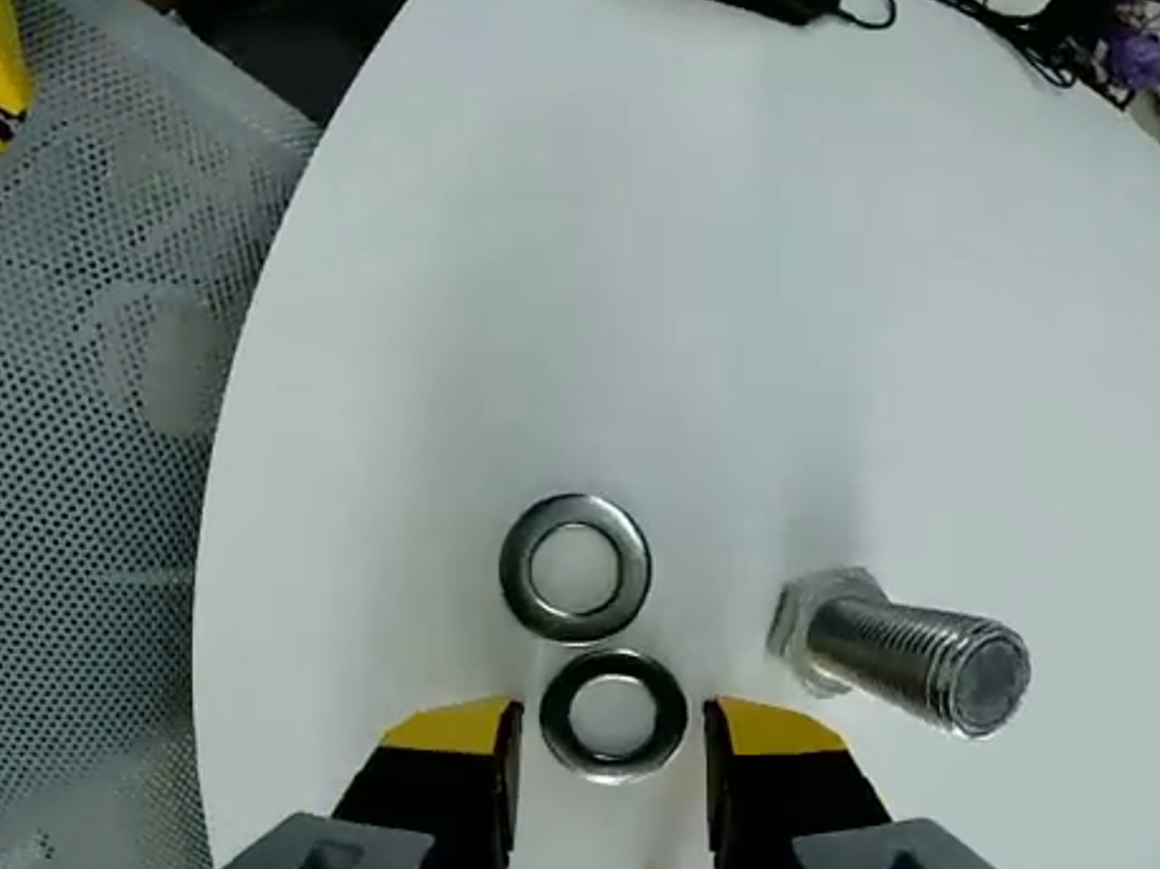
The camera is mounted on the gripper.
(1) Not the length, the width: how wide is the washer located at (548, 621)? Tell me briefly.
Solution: Around 3.6 cm across.
